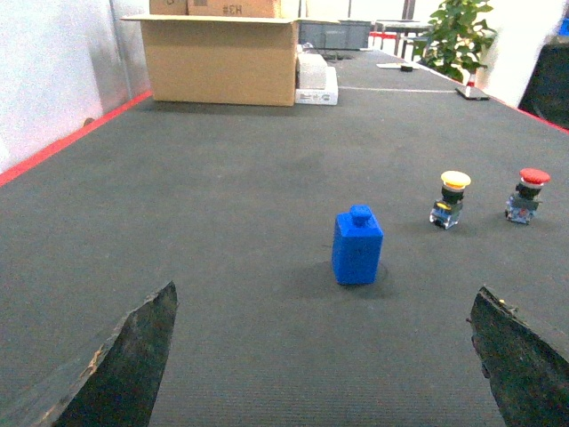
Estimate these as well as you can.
depth reading for pixel x=100, y=269 (cm): 44.0
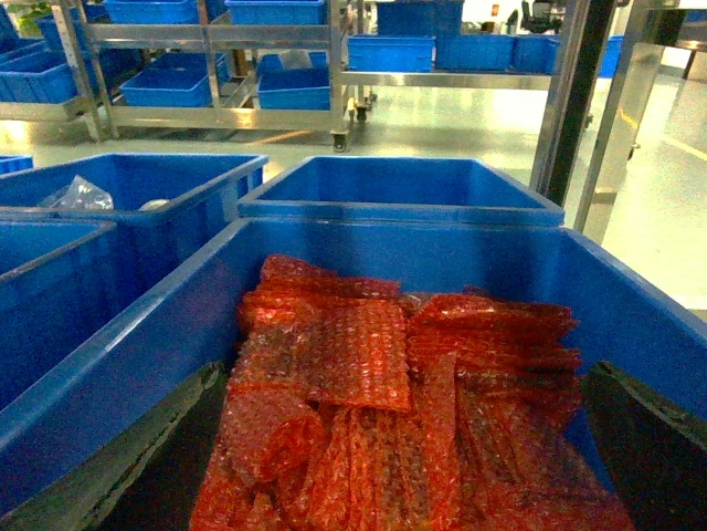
depth reading for pixel x=586, y=155 (cm): 71.1
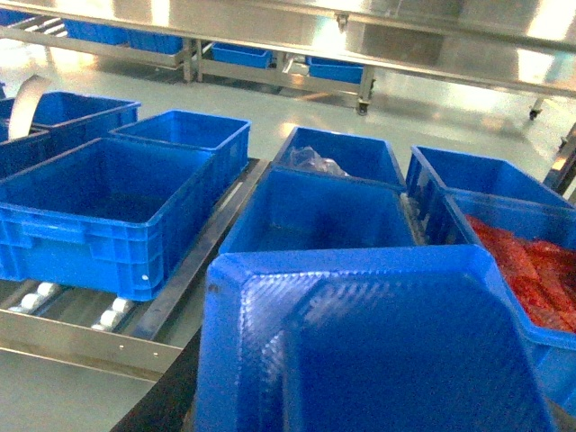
depth reading for pixel x=282, y=332 (cm): 8.4
